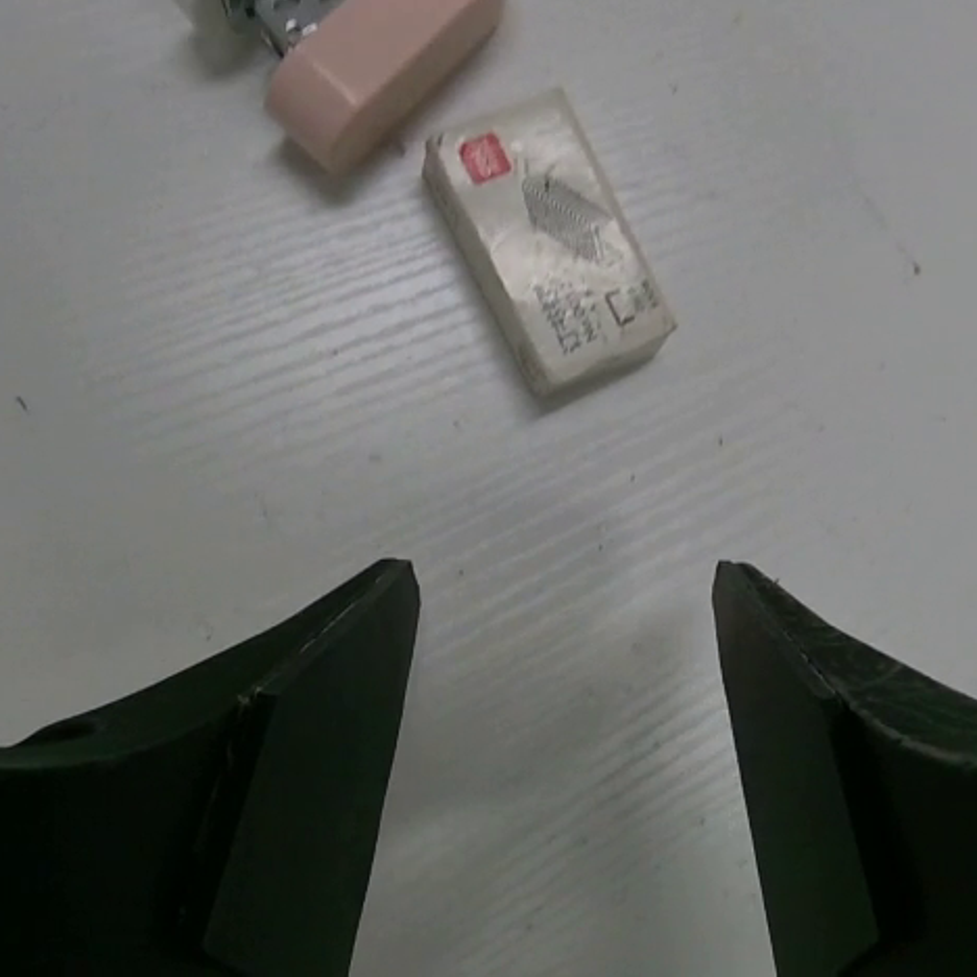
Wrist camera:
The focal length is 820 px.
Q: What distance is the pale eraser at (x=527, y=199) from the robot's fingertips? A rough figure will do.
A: Something like 3 inches.
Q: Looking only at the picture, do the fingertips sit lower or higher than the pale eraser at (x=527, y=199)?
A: In the picture, the fingertips appear lower than the pale eraser at (x=527, y=199).
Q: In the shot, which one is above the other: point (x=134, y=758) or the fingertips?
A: In the shot, the fingertips are above point (x=134, y=758).
